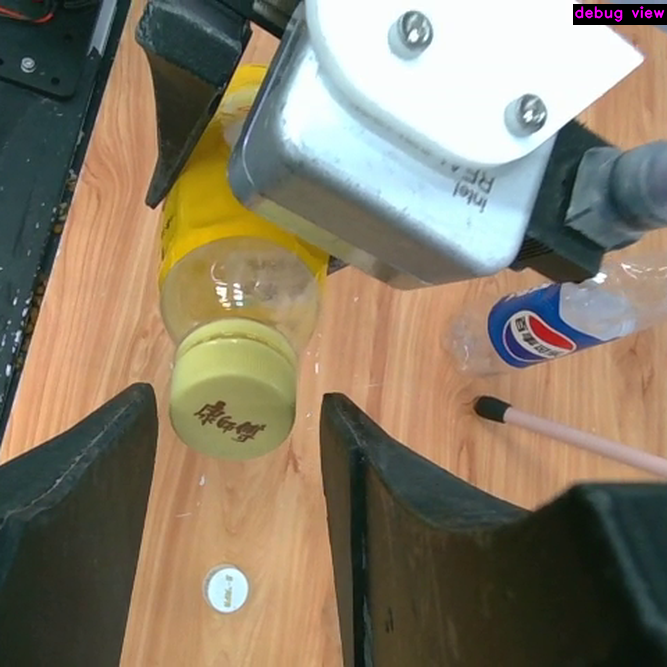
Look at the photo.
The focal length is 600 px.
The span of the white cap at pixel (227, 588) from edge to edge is three centimetres.
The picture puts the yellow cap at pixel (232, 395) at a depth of fourteen centimetres.
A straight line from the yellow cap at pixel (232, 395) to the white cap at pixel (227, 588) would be thirty-one centimetres long.
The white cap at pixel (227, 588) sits forty-one centimetres from the camera.
